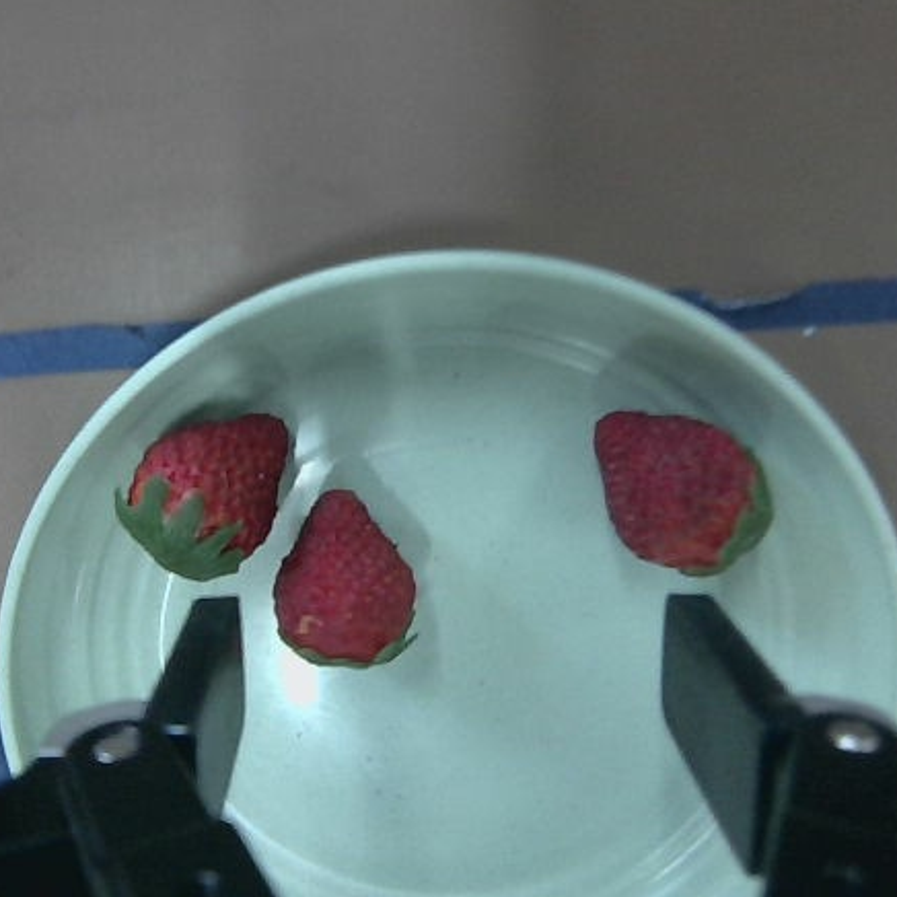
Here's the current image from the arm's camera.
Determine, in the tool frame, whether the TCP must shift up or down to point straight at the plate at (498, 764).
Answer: Down
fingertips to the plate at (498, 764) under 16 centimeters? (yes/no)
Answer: Yes
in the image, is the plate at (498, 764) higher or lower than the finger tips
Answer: Lower
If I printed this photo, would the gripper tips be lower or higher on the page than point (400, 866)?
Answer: Higher
